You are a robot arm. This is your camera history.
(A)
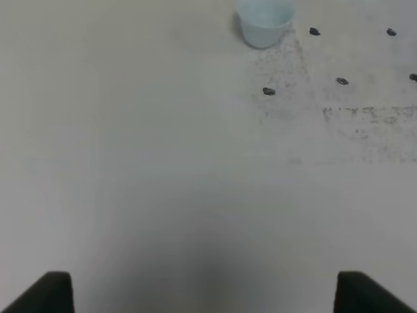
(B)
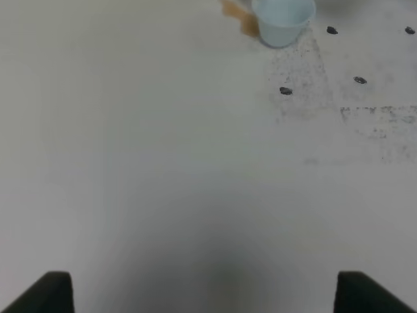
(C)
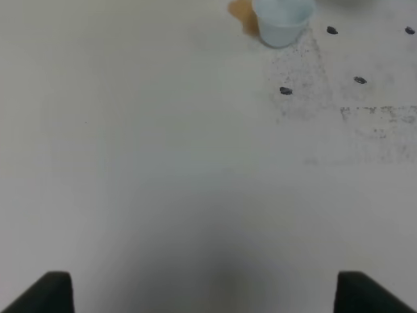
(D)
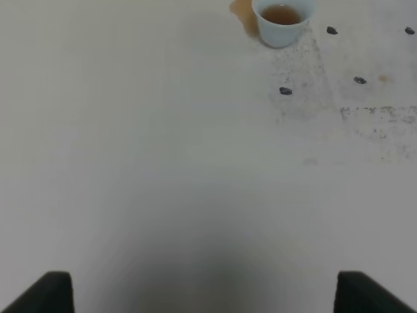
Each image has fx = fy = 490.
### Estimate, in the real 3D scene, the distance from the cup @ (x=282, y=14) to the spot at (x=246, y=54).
5.2 centimetres

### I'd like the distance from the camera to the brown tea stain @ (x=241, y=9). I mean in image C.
51.2 centimetres

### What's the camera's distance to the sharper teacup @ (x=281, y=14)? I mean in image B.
48.0 centimetres

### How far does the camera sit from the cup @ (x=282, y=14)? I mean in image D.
47.7 centimetres

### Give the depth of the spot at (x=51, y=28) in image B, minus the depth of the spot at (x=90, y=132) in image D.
7.1 centimetres

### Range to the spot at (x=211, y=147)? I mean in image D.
40.9 centimetres

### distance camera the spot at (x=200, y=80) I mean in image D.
45.2 centimetres

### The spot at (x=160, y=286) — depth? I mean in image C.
33.7 centimetres

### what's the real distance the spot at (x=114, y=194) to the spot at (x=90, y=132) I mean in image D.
6.6 centimetres

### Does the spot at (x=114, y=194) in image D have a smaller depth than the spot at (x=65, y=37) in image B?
Yes

